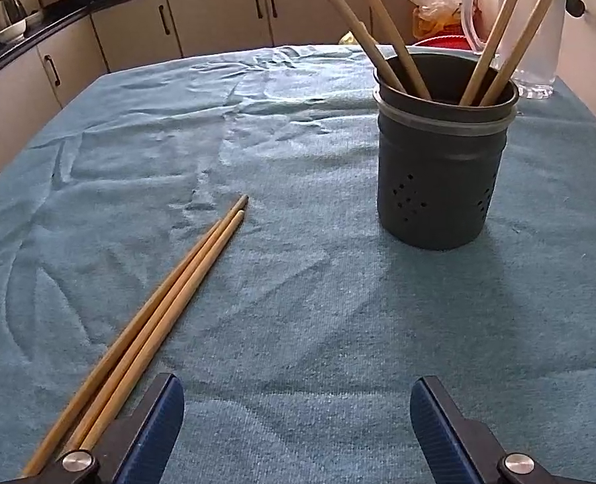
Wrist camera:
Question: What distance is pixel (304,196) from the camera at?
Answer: About 294 mm.

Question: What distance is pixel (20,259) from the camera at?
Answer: About 283 mm.

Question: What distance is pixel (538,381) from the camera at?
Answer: About 173 mm.

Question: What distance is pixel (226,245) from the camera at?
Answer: About 265 mm.

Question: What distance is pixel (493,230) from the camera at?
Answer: About 253 mm.

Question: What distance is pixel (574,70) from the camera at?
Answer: About 552 mm.

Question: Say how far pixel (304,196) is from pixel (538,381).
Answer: About 198 mm.

